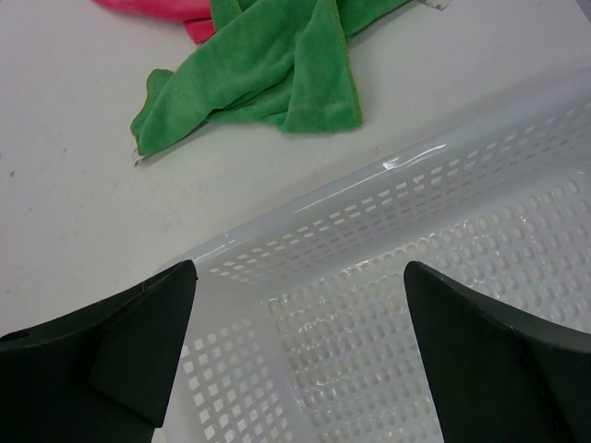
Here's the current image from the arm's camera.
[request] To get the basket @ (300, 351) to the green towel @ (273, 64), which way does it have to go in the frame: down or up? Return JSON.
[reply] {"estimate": "up"}
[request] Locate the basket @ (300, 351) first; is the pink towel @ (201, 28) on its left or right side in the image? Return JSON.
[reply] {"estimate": "left"}
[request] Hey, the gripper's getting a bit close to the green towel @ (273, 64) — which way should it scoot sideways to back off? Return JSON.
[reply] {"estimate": "right"}
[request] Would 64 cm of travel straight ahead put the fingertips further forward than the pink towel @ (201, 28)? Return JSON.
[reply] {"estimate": true}
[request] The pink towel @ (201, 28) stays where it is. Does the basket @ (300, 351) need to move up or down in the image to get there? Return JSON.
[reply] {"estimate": "up"}
